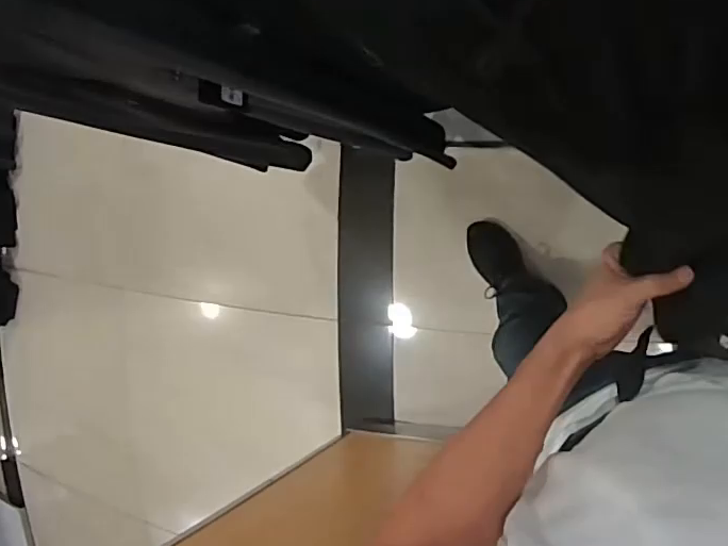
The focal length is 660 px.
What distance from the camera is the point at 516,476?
0.496m

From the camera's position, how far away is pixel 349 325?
1591 mm

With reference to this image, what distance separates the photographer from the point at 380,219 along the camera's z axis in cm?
153.4

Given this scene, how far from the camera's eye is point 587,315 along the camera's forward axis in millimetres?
501

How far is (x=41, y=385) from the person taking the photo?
2082 millimetres

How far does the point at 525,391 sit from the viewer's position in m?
0.513

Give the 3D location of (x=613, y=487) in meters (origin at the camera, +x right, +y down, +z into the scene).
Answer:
(0.152, 0.143, 0.387)

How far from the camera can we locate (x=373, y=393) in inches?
62.11

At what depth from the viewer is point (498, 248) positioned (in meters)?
1.398

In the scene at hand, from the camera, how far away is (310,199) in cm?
159.1
